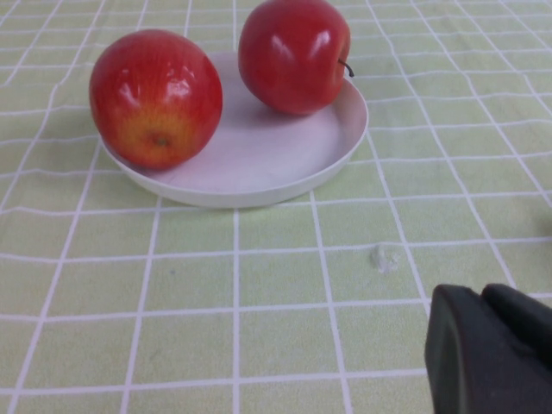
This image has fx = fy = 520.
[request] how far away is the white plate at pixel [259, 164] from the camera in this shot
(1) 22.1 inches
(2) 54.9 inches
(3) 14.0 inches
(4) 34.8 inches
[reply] 3
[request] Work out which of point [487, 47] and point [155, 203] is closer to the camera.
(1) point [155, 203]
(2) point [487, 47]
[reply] 1
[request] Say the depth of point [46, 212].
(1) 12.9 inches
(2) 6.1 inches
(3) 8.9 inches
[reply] 1
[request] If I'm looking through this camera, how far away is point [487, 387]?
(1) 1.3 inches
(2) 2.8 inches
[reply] 2
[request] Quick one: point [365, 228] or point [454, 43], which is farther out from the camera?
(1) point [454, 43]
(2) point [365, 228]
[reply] 1
